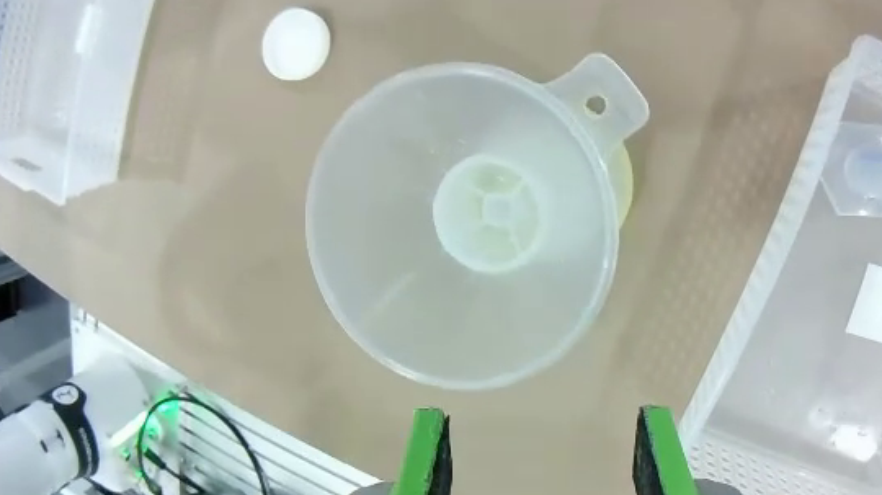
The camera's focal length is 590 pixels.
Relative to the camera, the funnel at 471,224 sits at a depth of 22.7 centimeters.
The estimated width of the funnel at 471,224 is 9.7 centimeters.
